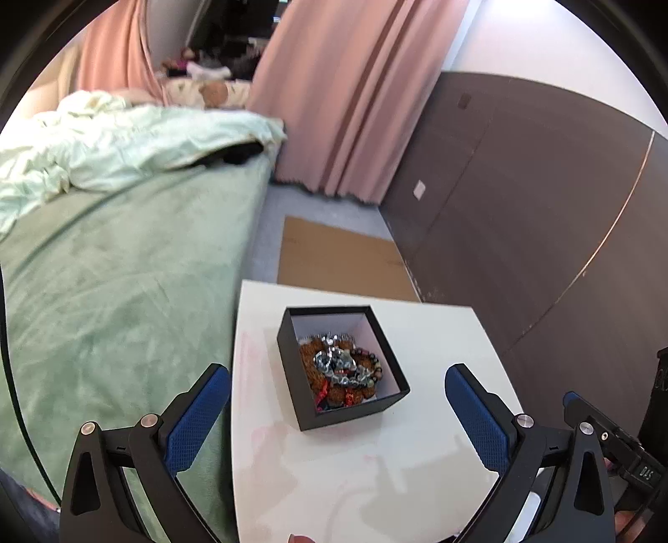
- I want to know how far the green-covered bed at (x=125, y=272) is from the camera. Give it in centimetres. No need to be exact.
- Around 27 centimetres.
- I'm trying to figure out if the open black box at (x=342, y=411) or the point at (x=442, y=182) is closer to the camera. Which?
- I'd say the open black box at (x=342, y=411).
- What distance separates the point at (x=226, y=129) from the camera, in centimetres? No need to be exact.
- The camera is 59 centimetres from the point at (x=226, y=129).
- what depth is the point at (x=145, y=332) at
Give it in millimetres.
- Roughly 231 millimetres.
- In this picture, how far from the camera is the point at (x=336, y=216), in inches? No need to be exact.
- Somewhere near 61 inches.
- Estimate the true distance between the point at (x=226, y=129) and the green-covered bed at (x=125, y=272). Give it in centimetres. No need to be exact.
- 55 centimetres
